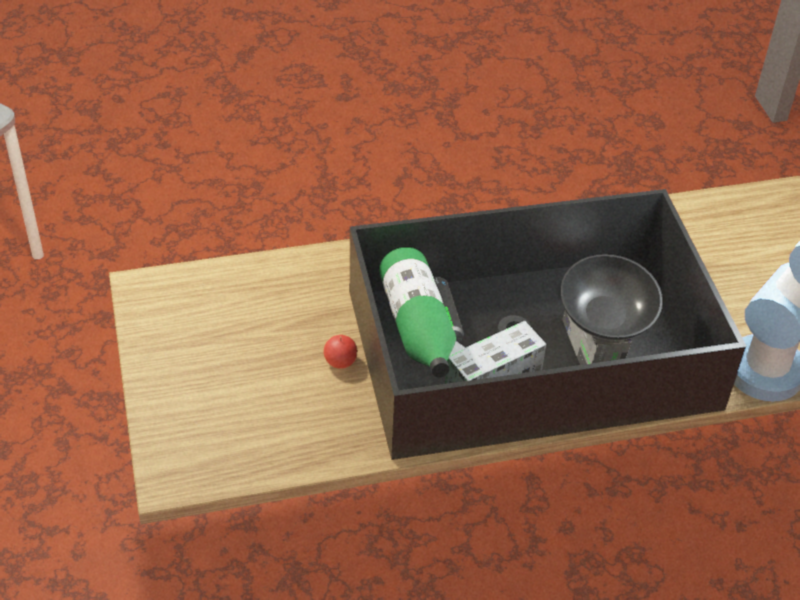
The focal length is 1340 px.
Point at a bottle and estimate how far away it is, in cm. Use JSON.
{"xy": [418, 309], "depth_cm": 226.4}
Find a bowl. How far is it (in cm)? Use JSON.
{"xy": [610, 297], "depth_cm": 237.8}
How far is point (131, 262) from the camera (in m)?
3.46
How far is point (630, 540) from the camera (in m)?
2.92
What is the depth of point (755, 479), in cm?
304.4
